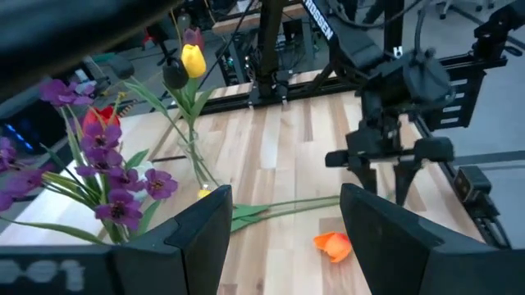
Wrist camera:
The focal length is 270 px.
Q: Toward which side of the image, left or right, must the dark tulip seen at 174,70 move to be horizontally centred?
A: right
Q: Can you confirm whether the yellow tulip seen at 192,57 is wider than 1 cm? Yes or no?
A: Yes
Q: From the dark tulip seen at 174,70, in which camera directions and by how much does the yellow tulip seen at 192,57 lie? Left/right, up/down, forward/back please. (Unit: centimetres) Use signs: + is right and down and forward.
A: 1.8, -2.5, 2.1
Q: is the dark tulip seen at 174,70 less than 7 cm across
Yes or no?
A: Yes
